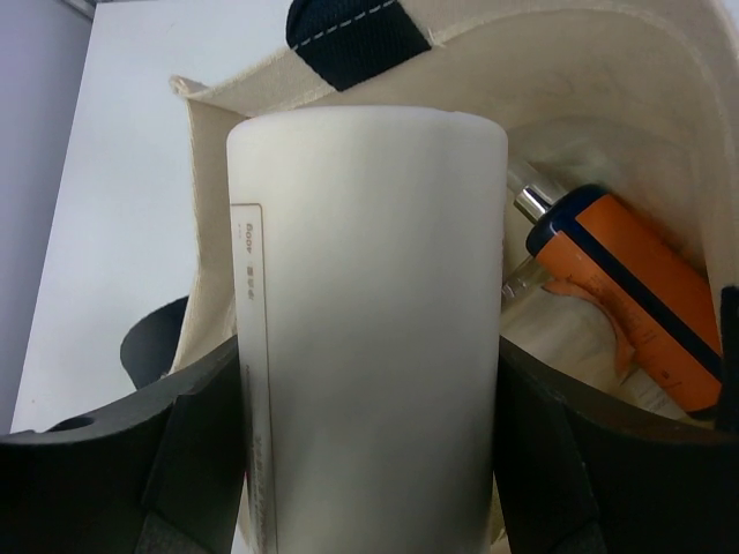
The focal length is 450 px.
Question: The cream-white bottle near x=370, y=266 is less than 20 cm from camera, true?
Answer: Yes.

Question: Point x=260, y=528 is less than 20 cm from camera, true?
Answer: Yes.

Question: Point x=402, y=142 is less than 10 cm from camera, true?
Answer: Yes.

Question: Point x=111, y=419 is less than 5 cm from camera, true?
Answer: No.

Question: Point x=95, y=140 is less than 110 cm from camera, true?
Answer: Yes.

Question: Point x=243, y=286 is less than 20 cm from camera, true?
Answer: Yes.

